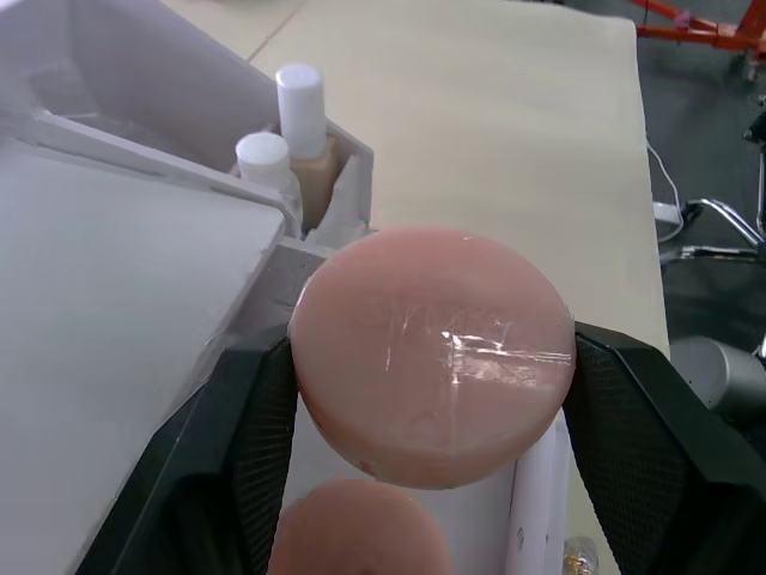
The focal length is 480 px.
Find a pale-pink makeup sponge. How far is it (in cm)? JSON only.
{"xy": [433, 352], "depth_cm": 8.7}
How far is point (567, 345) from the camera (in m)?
0.09
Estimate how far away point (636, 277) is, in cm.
32.8
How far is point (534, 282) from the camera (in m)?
0.10
